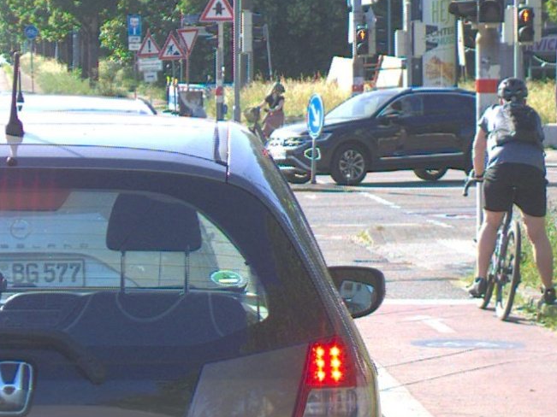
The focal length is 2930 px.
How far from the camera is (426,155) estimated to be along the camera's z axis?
47.5 meters

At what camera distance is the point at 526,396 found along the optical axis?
15.8 meters

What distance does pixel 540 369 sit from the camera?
17301 mm

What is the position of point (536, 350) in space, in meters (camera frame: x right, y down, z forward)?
(1.62, 0.88, 18.50)

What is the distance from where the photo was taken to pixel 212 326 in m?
7.23

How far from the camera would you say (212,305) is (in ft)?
23.7

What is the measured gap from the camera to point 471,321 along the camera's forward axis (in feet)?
67.5

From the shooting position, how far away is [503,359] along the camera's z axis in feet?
58.3

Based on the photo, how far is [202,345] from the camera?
23.9ft

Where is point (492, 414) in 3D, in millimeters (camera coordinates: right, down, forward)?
(1075, 1032, 14833)

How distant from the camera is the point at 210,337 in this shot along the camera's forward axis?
7230mm

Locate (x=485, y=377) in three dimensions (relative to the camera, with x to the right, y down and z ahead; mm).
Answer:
(1169, 947, 16664)
